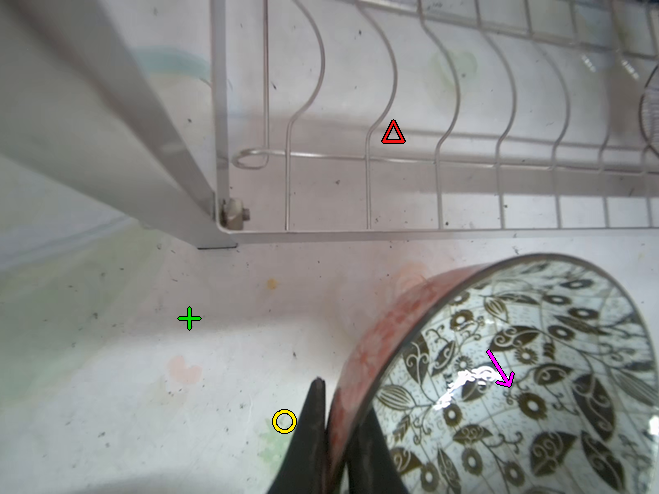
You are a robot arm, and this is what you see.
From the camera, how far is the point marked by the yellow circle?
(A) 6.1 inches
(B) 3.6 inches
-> (A) 6.1 inches
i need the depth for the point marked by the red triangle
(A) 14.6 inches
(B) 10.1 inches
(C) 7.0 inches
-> (C) 7.0 inches
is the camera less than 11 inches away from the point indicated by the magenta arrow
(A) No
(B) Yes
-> (B) Yes
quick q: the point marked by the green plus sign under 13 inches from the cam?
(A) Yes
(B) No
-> (A) Yes
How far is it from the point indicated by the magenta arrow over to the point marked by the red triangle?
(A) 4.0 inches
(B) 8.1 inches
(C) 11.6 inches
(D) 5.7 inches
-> (D) 5.7 inches
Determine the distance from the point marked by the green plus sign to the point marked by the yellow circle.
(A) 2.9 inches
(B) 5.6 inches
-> (A) 2.9 inches
